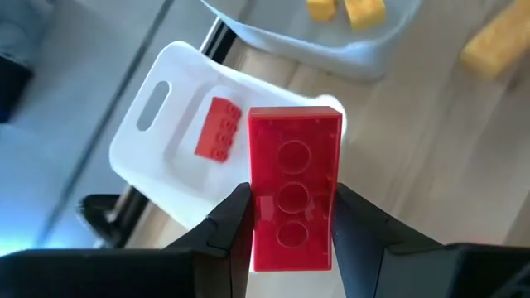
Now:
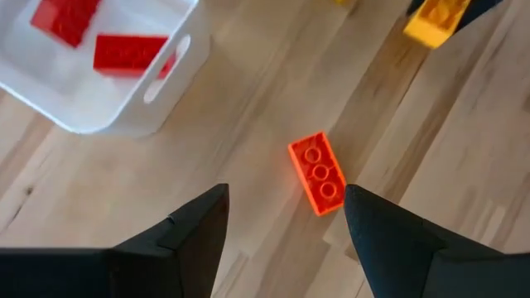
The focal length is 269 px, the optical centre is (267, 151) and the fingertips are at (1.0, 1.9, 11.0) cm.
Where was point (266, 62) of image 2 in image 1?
[407, 156]
